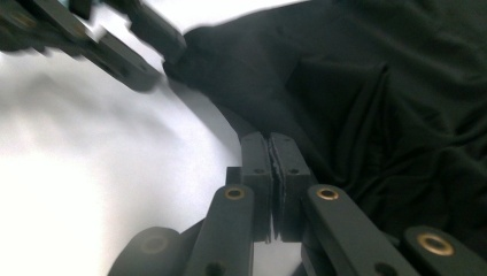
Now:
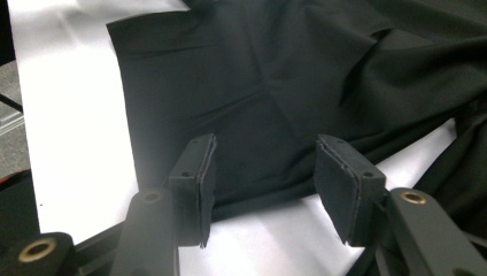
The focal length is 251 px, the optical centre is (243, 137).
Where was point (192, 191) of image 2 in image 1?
on the gripper
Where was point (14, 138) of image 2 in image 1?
out of view
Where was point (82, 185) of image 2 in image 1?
out of view
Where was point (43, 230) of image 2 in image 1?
out of view
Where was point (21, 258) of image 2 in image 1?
on the gripper
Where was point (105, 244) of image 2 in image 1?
on the gripper
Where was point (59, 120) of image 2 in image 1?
out of view
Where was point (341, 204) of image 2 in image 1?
on the gripper
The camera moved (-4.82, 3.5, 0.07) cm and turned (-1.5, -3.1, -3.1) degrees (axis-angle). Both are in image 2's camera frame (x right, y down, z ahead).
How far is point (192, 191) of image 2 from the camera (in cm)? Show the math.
Same point in image 1: it moves with the camera, so can't triangulate
Estimated depth ≈ 6.9 cm
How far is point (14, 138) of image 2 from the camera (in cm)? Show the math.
Same point in image 1: out of view, so can't triangulate
Estimated depth ≈ 105.8 cm
